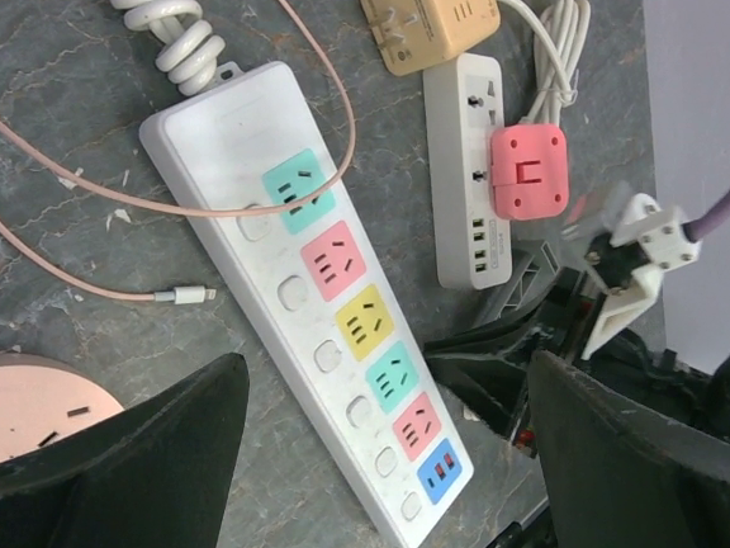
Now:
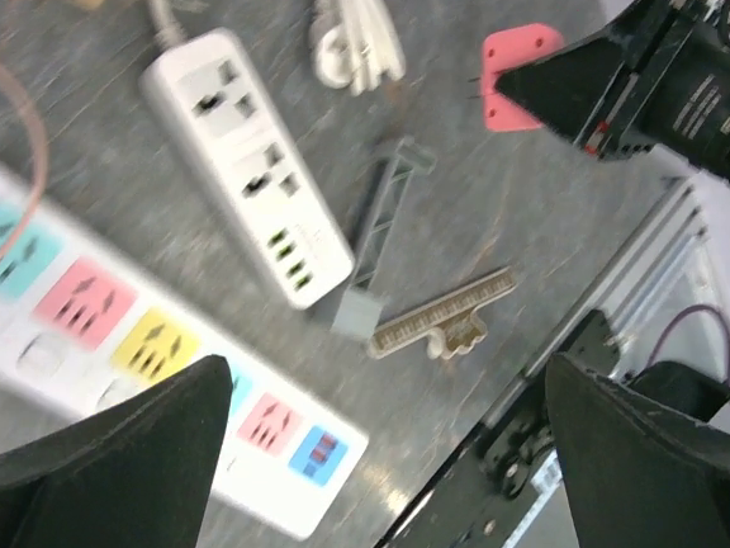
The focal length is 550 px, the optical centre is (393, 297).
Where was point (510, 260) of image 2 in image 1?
hidden
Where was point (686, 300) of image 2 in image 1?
hidden
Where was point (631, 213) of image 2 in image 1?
hidden
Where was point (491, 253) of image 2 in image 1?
hidden
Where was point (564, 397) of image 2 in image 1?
on the gripper
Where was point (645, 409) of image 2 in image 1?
on the gripper
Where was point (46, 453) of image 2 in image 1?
on the gripper
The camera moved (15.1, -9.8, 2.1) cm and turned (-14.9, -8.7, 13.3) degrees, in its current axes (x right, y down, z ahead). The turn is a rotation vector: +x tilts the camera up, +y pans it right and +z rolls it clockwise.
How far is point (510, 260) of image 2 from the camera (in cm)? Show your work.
In image 1: hidden, so can't triangulate
Depth by eye ≈ 47.7 cm
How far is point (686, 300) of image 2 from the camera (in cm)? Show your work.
In image 1: hidden, so can't triangulate
Depth by eye ≈ 64.8 cm
